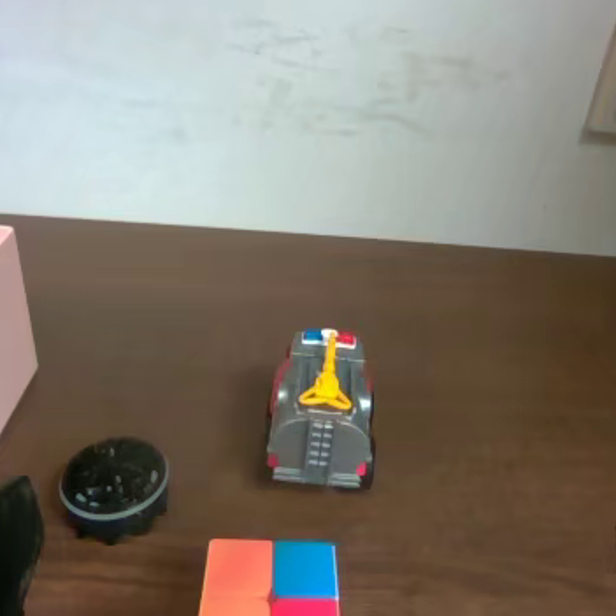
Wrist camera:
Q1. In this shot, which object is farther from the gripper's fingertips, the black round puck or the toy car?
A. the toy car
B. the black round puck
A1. B

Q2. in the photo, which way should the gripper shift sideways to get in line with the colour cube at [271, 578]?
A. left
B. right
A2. A

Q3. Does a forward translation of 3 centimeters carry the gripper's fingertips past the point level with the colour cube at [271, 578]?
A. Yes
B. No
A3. B

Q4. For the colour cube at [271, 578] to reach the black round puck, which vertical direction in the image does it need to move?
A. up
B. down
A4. A

